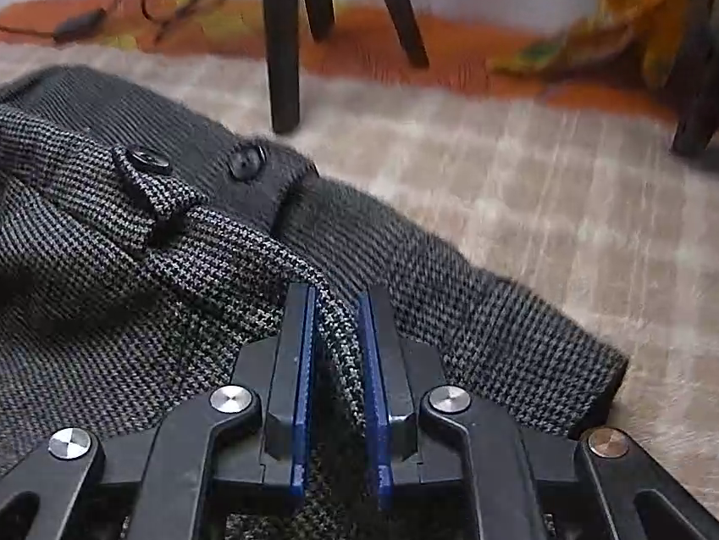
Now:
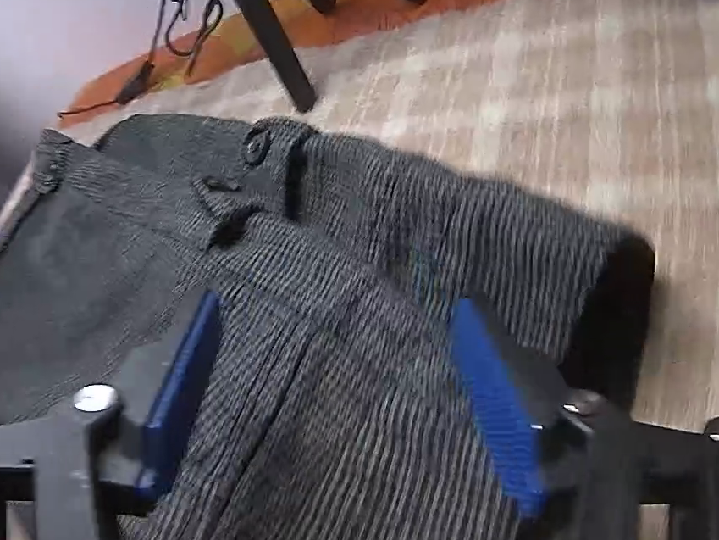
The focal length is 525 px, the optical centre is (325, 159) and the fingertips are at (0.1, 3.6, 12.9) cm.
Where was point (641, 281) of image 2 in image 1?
[608, 402]
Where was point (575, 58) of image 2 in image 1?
[572, 183]
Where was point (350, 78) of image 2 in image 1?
[341, 119]
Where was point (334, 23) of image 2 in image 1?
[327, 51]
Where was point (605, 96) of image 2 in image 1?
[593, 227]
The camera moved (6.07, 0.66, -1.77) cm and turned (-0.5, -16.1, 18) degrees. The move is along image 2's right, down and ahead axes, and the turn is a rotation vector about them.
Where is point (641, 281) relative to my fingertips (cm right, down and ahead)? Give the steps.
In image 1: (608, 402)
Lens distortion: too large to triangulate
Depth by eye: about 12.8 cm
Right of the camera: about 9.1 cm
Down from the camera: about 3.5 cm
From the fingertips = (right, down, depth) - fingertips = (9.1, 3.5, 12.8) - (0.1, 3.6, 12.9) = (9.0, -0.1, -0.1) cm
If I closed now, would that point be between the fingertips? no
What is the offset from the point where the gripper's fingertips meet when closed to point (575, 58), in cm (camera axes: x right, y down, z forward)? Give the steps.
In image 1: (572, 183)
Lens distortion: large, but it has little effect on this depth
With the camera's turn undone = (572, 183) rotated by (0.5, 16.1, -18) degrees = (777, 63)
Parallax in x = 777 - 575 = 202 px
Pixels from centre = 777 - 325 = 452 px
Depth = (focal length * move right - pixels from centre * move ahead) / parallax = (525 * 6.07 - 452 * (-1.77)) / 202 = (3186.75 - (-800.04)) / 202 = 3986.79 / 202 = 19.7 cm
Right of the camera: about 10.3 cm
Down from the camera: about -4.2 cm
From the fingertips = (right, down, depth) - fingertips = (10.3, -4.2, 19.7) - (0.1, 3.6, 12.9) = (10.2, -7.8, 6.8) cm
If I closed now, would that point be between the fingertips? no
